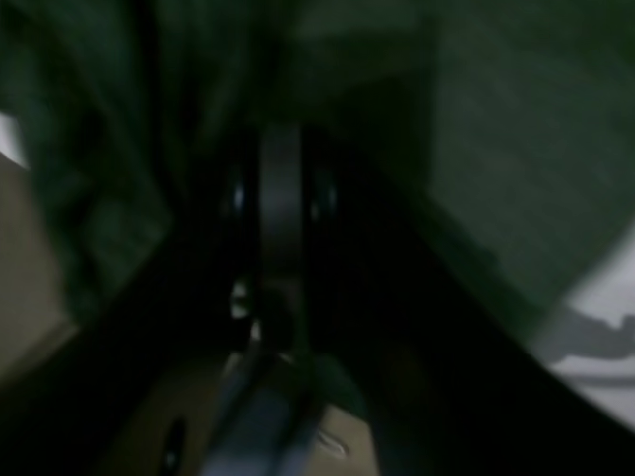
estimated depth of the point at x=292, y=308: 99mm
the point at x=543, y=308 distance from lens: 151mm
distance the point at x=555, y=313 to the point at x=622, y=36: 75mm
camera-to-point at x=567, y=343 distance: 156mm
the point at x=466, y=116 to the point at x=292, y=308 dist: 71mm
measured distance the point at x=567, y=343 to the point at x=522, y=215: 43mm
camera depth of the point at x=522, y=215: 142mm
